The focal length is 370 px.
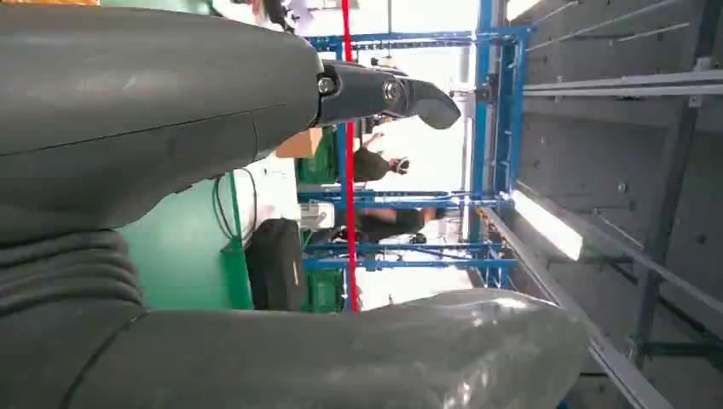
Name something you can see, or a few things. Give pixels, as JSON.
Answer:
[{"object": "red pole", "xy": [349, 170]}]

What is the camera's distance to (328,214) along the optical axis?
1219mm
